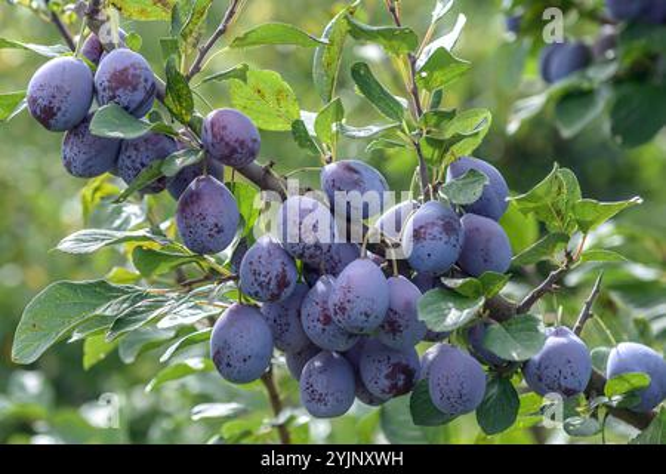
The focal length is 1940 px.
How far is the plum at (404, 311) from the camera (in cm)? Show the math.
Edges: (406, 278), (393, 348)
Actual span ≈ 3.6 cm
Span in the image = √((406 - 393)² + (348 - 278)²) = 71 px
Distance from the camera = focal length × actual span / span in the image = 1940 × 3.6 / 71 = 98.4 cm
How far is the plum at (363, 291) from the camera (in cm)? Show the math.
Edges: (360, 258), (360, 334)
Actual span ≈ 3.8 cm
Span in the image = 334 - 258 = 76 px
Distance from the camera = focal length × actual span / span in the image = 1940 × 3.8 / 76 = 97.0 cm
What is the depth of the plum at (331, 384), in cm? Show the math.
Edges: (326, 351), (326, 418)
Actual span ≈ 3.5 cm
Span in the image = 418 - 351 = 67 px
Distance from the camera = focal length × actual span / span in the image = 1940 × 3.5 / 67 = 101.3 cm
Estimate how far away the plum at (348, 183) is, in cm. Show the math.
Edges: (321, 187), (388, 187)
Actual span ≈ 3.5 cm
Span in the image = 388 - 321 = 67 px
Distance from the camera = focal length × actual span / span in the image = 1940 × 3.5 / 67 = 101.3 cm
